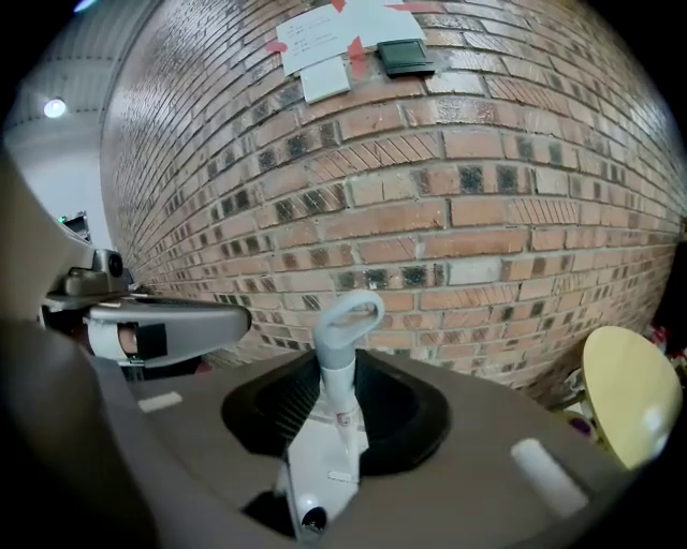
<question>Which is closer to where the photo was taken from, the red brick wall at 484,214 or the pale grey plastic broom handle at 345,344?</question>
<answer>The pale grey plastic broom handle</answer>
<question>Which is closer to where the photo was taken from, the spot at pixel 411,167 or the spot at pixel 432,343?</question>
<answer>The spot at pixel 411,167</answer>
<question>Which is closer to where the photo was taken from, the spot at pixel 440,219 or the spot at pixel 221,291?</question>
<answer>The spot at pixel 440,219</answer>
<question>Range to the spot at pixel 332,144?</question>
<answer>25.7 centimetres</answer>
